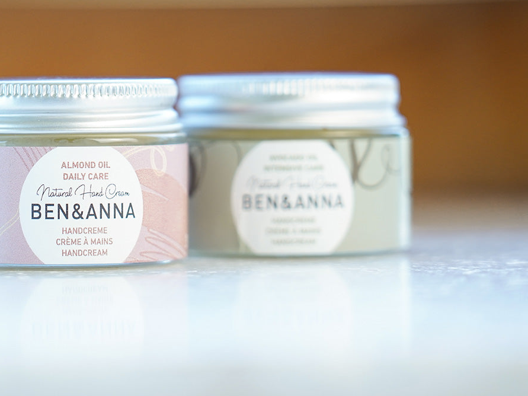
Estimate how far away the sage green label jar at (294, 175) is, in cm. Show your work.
Edges: (188, 164), (410, 164)
True size ≈ 5.1 cm
Size in pixels = 410 - 188 = 222 px
Focal length ≈ 2090 px
Distance = focal length · true size / size in pixels = 2090 · 5.1 / 222 = 48.0 cm
